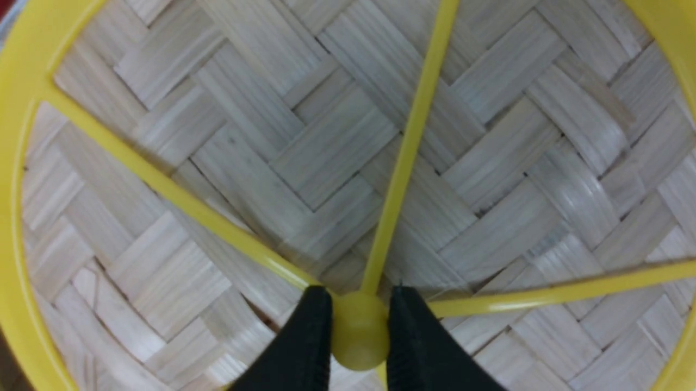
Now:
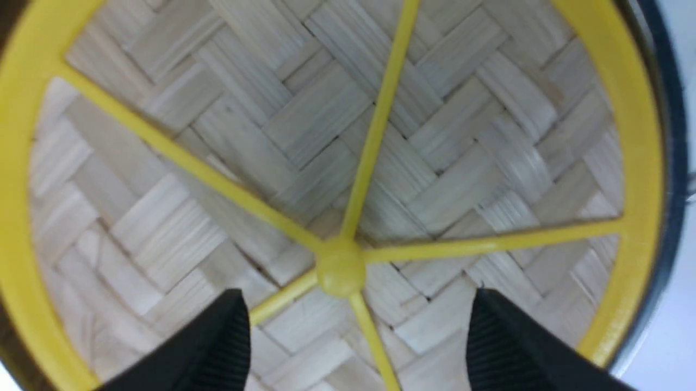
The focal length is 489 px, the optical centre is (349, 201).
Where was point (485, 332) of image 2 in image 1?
on the gripper
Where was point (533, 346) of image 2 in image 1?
on the gripper
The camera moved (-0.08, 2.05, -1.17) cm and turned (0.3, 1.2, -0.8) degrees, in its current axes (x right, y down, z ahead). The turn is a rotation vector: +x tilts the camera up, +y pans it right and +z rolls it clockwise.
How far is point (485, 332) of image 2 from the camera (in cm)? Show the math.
Match in image 1: it moves with the camera, so can't triangulate
Depth by eye ~ 10.5 cm
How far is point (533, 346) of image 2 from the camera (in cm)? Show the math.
Match in image 1: it moves with the camera, so can't triangulate
Depth by eye ~ 8.7 cm
